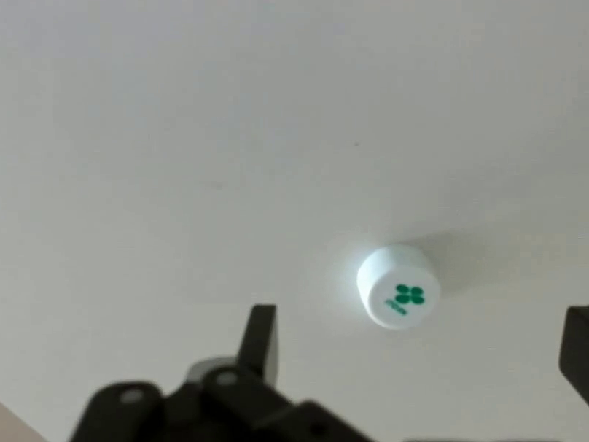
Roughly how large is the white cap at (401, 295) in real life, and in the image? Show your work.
Actual size ≈ 3.3 cm
Edges: (383, 247), (413, 325)
Size in pixels = √((413 − 383)² + (325 − 247)²) = 84 px
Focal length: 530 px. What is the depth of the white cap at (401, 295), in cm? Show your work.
Depth = focal length × actual size ÷ size in pixels = 530 × 3.3 ÷ 84 = 20.8 cm
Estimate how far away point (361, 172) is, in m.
0.192
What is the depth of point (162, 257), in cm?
20.0
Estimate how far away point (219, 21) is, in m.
0.163
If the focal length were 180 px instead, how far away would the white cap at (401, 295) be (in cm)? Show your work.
Depth = focal length × actual size ÷ size in pixels = 180 × 3.3 ÷ 84 = 7.1 cm
